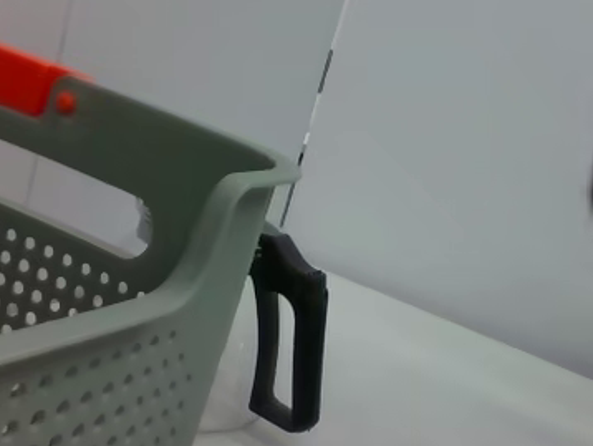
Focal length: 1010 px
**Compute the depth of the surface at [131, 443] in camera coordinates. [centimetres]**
32.2 centimetres

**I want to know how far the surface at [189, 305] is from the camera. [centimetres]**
30.6 centimetres

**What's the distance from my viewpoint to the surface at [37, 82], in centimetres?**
43.6 centimetres

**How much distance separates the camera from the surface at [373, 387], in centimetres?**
71.4 centimetres

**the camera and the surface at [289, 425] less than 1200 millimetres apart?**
yes

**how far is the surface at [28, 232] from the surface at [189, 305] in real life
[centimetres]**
15.8 centimetres

